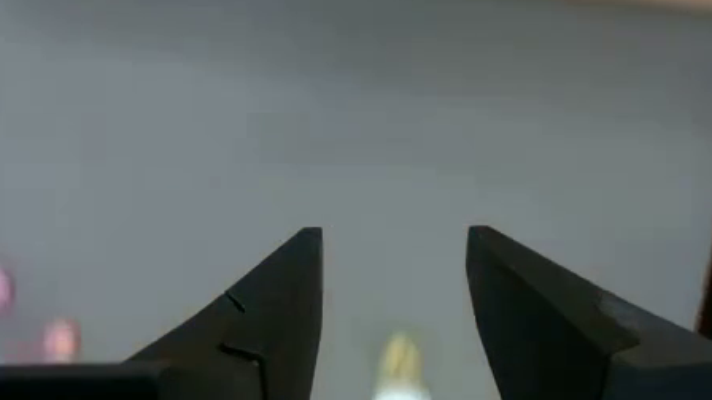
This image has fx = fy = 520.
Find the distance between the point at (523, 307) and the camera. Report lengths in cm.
7.9 centimeters.
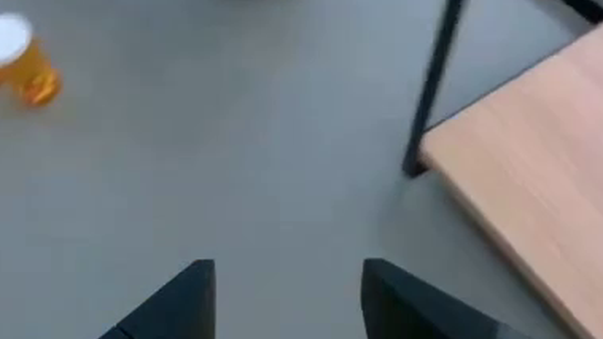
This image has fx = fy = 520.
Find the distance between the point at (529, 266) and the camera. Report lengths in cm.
30.5 centimeters.
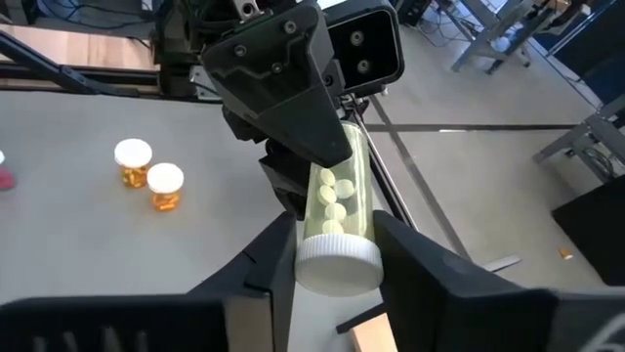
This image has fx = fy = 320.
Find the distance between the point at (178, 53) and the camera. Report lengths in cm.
48.3 centimeters.
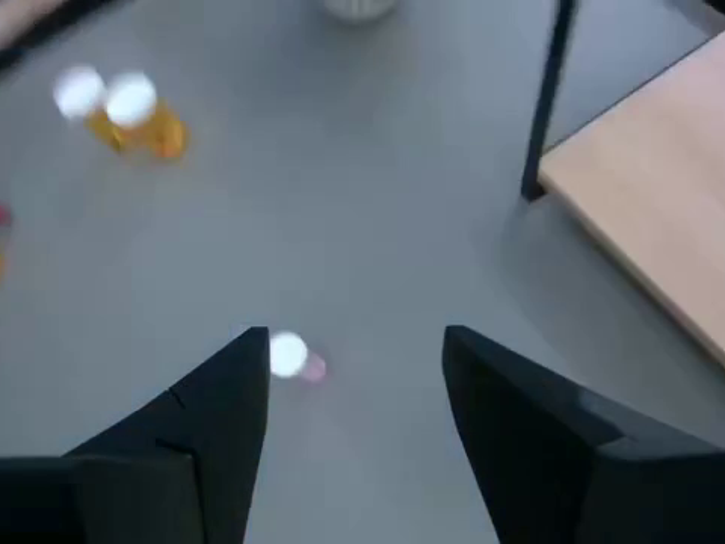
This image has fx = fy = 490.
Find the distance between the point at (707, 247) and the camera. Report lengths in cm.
28.6 centimeters.
